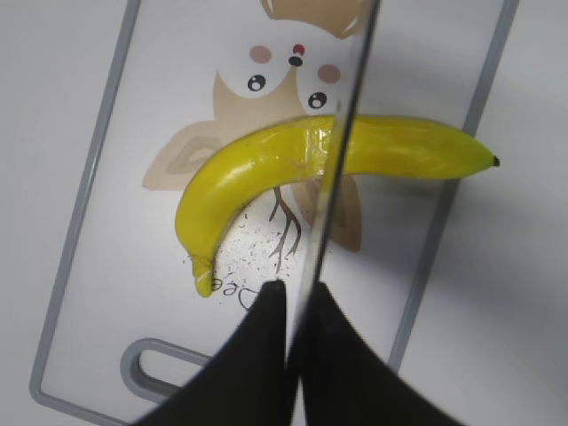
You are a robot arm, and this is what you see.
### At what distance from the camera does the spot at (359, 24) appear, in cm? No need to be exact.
About 26 cm

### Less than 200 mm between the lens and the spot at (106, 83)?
Nope

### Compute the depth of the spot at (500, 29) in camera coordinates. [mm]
About 251 mm

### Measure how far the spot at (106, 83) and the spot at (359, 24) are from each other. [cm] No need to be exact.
About 16 cm

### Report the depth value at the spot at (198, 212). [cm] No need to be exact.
About 25 cm

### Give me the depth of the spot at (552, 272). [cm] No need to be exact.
About 26 cm

